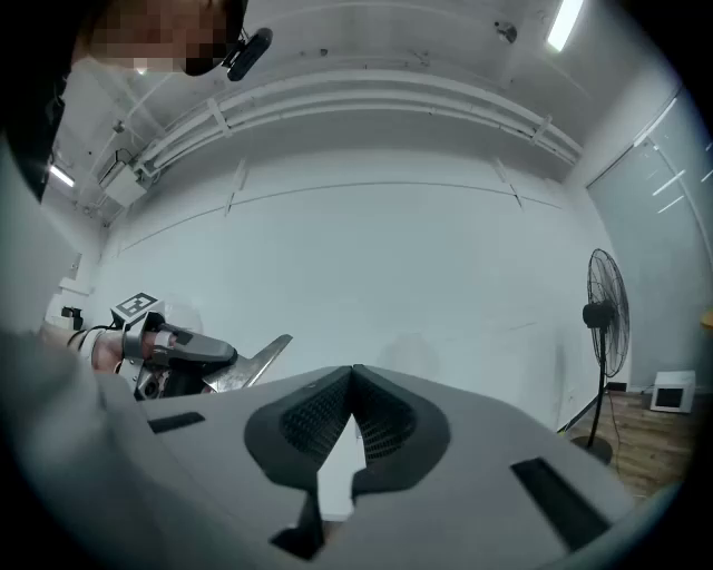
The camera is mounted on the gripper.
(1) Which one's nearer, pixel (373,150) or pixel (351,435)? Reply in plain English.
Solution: Pixel (351,435), I think.
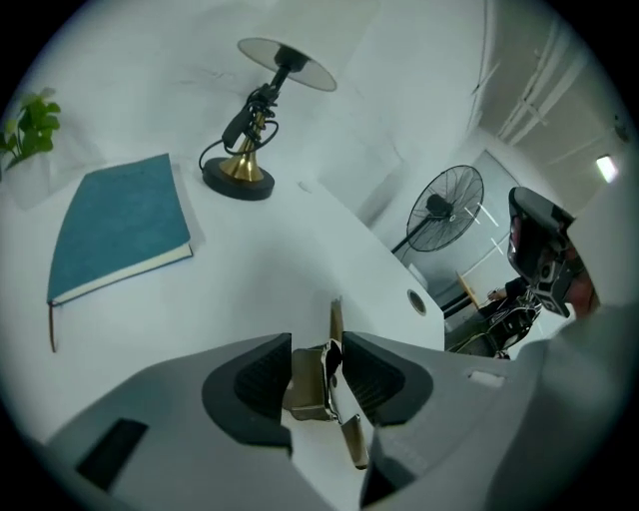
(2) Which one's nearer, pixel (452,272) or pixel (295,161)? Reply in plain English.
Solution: Pixel (295,161), I think.
